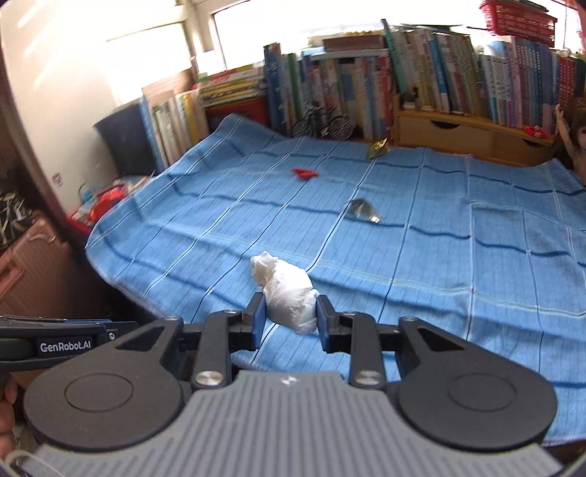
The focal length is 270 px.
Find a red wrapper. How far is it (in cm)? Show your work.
Location: (304, 173)
Edge pixels: (291, 172), (317, 176)
Apparent size = √((317 − 291)² + (176 − 172)²) = 26 px
Real size ≈ 5.7 cm
Distance from the camera = focal length × real size ÷ apparent size = 270 × 5.7 ÷ 26 = 59.2 cm
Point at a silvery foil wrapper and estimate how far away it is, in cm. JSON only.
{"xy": [363, 211], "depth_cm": 43.9}
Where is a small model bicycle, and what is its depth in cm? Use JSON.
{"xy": [324, 125], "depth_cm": 71.9}
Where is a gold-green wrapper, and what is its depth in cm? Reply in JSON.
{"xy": [377, 149], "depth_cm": 57.8}
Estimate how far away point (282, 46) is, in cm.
60.7
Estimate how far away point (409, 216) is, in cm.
40.7
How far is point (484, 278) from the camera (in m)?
0.292
